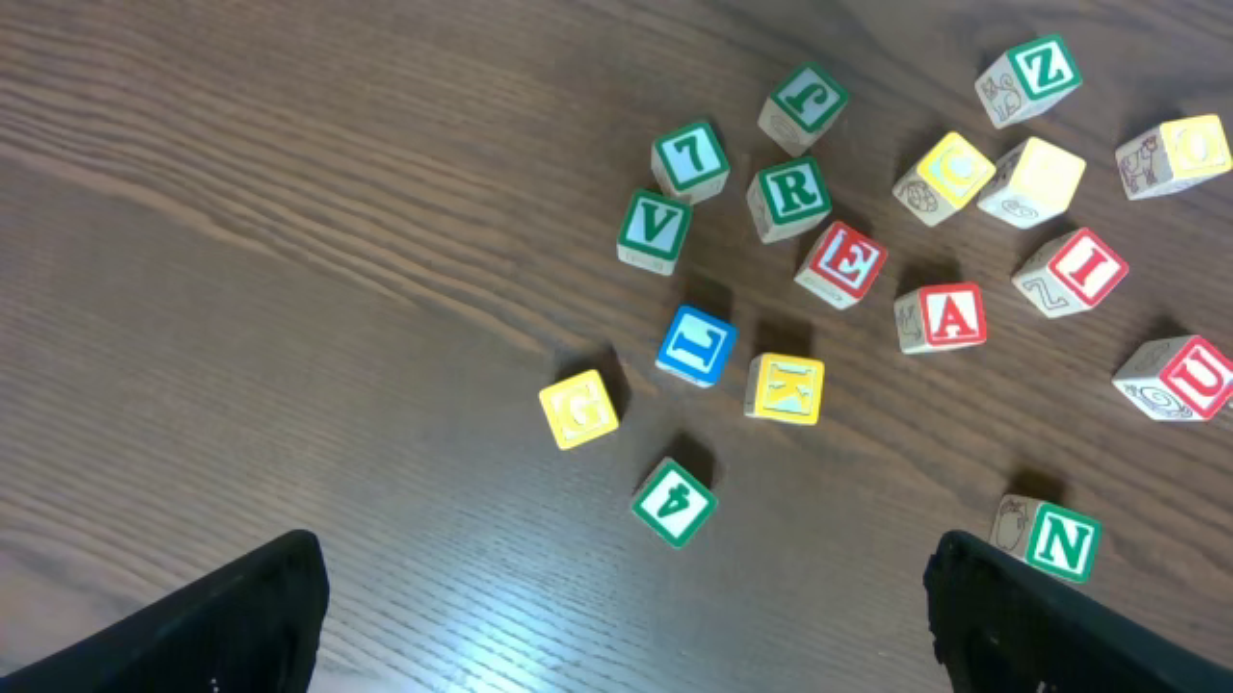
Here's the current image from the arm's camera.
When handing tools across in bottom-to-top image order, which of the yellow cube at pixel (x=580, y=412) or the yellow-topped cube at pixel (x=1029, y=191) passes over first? the yellow cube
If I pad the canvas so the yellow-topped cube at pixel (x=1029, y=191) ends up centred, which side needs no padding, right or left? left
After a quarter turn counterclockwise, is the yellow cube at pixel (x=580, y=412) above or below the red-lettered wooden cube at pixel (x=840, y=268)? below
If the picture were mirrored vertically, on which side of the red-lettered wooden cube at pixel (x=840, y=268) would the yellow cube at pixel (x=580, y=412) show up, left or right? left
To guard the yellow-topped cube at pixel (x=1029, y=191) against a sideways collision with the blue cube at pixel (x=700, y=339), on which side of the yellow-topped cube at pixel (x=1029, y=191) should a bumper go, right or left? left
